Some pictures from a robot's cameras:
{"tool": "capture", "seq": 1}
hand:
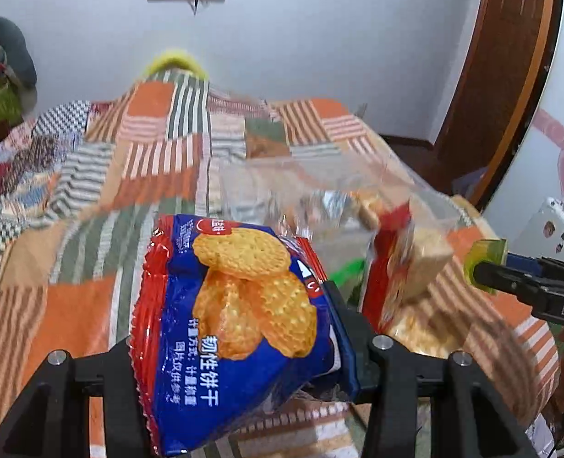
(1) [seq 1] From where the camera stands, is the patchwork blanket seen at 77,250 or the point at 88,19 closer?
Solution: The patchwork blanket seen at 77,250 is the nearer one.
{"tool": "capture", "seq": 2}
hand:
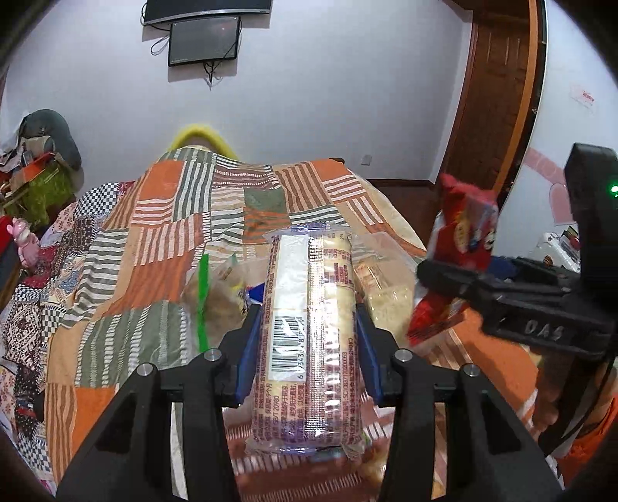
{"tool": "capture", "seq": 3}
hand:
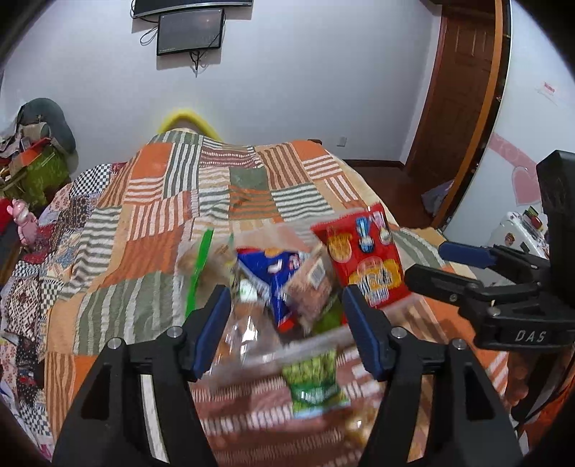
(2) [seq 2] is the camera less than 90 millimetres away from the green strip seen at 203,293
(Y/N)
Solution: N
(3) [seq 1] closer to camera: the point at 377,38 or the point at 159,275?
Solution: The point at 159,275 is closest.
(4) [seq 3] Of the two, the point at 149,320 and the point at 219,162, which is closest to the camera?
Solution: The point at 149,320 is in front.
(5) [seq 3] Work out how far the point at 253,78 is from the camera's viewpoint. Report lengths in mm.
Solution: 1174 millimetres.
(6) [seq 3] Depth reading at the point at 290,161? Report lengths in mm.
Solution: Roughly 662 millimetres from the viewpoint.
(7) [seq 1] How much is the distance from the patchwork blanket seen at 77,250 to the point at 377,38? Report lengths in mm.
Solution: Straight line: 1940 millimetres.
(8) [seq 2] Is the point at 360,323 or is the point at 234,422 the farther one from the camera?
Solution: That's the point at 234,422.
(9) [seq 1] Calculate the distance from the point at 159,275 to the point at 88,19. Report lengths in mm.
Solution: The distance is about 1650 millimetres.
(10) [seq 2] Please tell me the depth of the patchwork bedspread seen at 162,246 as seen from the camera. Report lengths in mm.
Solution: It's roughly 443 millimetres from the lens.
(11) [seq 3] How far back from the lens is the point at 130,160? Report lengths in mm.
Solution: That's 562 millimetres.
